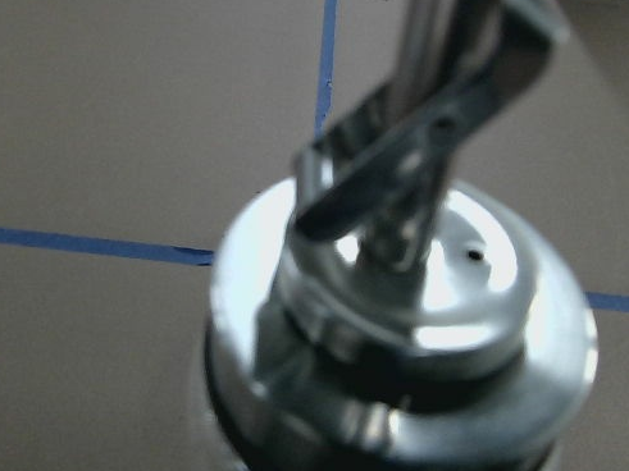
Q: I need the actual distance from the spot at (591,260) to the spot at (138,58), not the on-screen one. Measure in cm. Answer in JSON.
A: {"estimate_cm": 31.8}
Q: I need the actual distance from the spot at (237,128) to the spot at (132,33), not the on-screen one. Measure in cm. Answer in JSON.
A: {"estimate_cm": 13.6}
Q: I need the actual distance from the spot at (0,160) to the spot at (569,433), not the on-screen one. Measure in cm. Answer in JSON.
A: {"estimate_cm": 31.5}
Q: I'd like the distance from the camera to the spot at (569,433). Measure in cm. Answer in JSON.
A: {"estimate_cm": 25.4}
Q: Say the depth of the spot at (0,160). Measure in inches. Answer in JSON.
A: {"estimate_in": 12.7}
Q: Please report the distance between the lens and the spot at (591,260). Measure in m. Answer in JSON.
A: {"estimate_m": 0.326}
